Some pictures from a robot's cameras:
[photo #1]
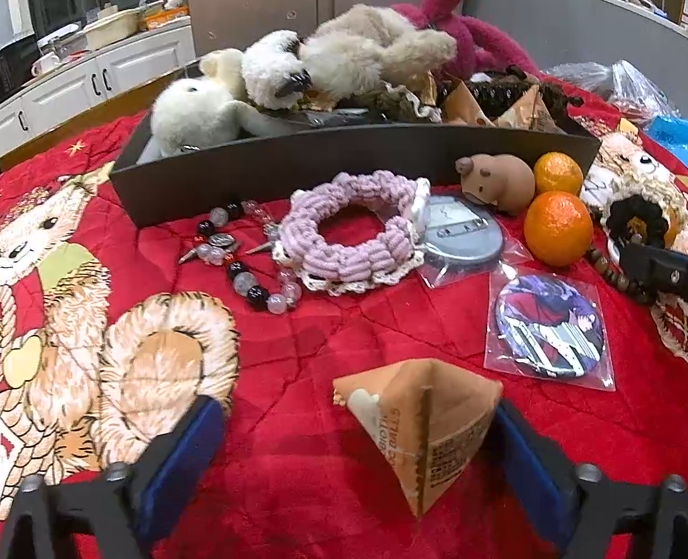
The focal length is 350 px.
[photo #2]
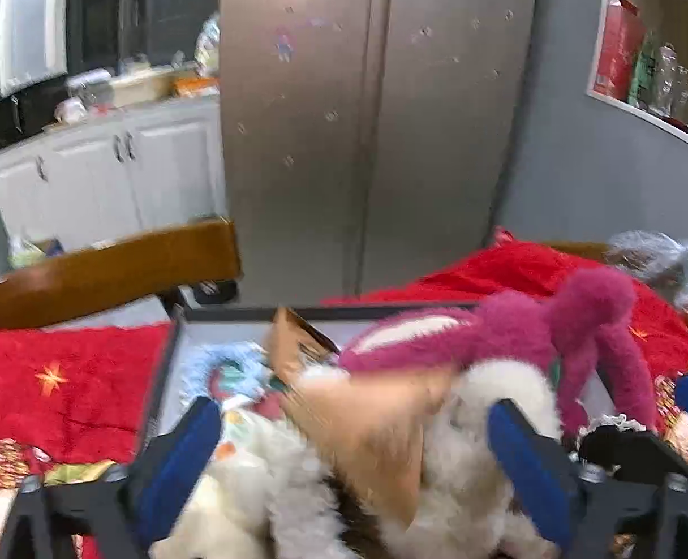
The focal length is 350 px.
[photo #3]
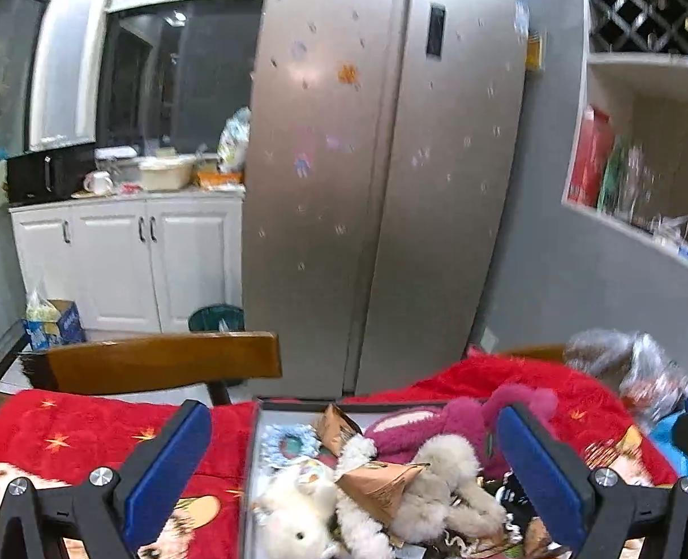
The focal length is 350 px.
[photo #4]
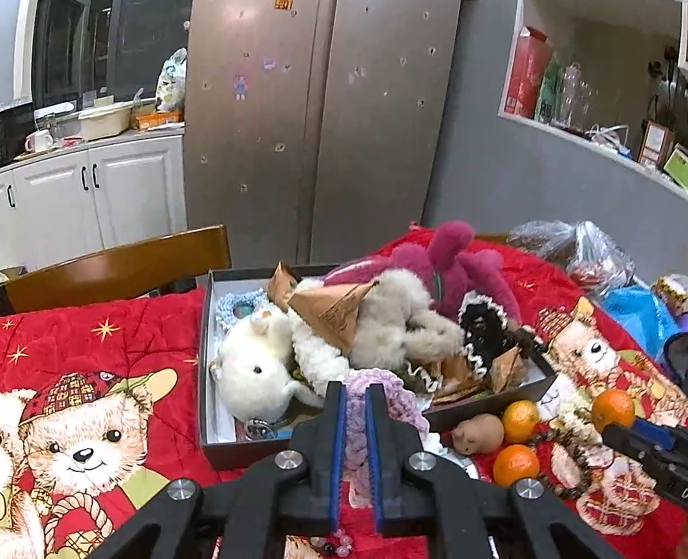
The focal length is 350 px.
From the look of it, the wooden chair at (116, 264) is 467 millimetres from the camera.
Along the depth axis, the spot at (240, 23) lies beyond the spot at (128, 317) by 455 millimetres.
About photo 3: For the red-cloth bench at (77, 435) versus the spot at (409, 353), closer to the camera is the red-cloth bench at (77, 435).
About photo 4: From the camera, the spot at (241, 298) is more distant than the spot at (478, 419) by 117 millimetres.
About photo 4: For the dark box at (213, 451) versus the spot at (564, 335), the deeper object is the spot at (564, 335).
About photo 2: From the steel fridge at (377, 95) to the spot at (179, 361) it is 890 millimetres.
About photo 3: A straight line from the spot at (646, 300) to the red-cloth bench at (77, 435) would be 1127 millimetres long.
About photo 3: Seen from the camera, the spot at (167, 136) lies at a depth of 1619 millimetres.
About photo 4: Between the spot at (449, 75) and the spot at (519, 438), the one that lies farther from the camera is the spot at (449, 75).
